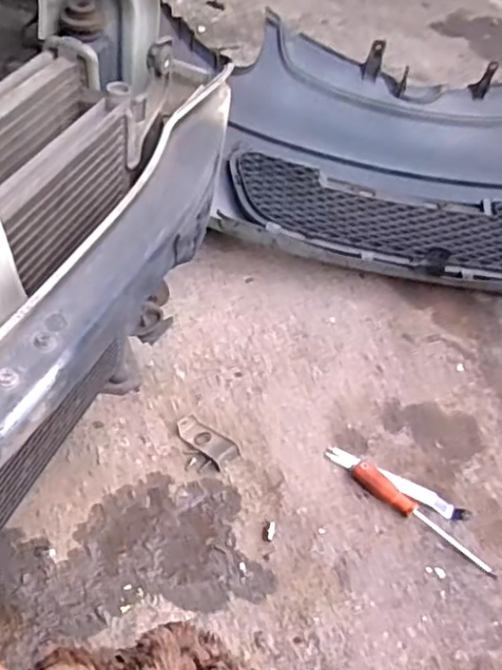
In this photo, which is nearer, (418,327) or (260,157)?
(418,327)

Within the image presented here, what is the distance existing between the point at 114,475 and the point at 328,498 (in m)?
0.33

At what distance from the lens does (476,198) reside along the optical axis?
1560mm

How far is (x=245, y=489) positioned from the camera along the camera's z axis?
996 mm

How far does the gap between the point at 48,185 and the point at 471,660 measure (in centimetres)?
80.6

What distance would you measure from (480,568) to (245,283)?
67.7cm

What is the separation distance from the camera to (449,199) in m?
1.56

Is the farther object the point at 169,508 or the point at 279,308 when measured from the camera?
the point at 279,308

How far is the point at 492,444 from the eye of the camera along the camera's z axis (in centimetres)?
113.6

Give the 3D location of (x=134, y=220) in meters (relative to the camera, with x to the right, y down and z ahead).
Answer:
(-0.093, -0.090, 0.522)

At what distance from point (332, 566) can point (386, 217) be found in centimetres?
80.5

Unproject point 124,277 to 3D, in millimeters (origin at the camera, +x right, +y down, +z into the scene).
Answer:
(-96, -43, 491)

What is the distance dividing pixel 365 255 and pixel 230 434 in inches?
20.07

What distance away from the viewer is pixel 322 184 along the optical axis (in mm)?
1492

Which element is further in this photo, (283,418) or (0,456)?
(283,418)

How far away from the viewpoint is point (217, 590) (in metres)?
0.88

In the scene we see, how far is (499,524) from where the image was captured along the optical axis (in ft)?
3.34

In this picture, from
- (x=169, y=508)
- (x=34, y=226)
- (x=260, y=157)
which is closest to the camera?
(x=34, y=226)

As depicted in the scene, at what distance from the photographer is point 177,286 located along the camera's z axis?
1.28m

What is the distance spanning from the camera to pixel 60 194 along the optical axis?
48.8 cm

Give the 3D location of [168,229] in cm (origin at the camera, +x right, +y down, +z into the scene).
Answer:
(-6.8, -8.6, 54.3)

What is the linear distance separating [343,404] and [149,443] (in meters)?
0.34

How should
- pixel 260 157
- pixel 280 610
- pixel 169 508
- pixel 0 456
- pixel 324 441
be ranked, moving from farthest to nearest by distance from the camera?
1. pixel 260 157
2. pixel 324 441
3. pixel 169 508
4. pixel 280 610
5. pixel 0 456
